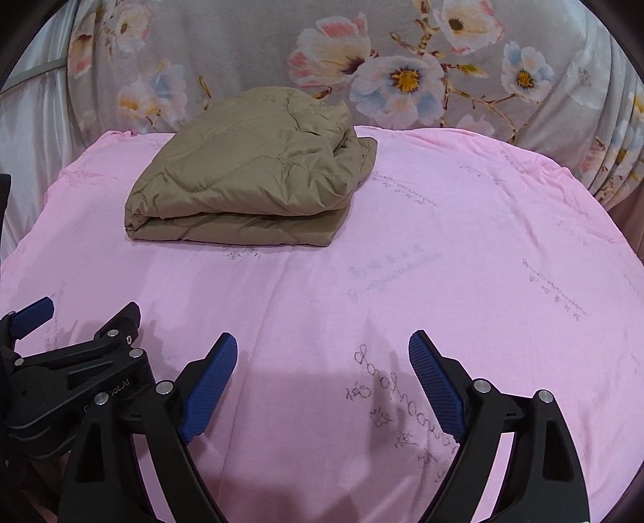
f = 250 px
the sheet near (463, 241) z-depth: 228 mm
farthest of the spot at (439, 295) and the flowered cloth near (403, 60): the flowered cloth near (403, 60)
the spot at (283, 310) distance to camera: 161 mm
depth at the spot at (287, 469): 96 mm
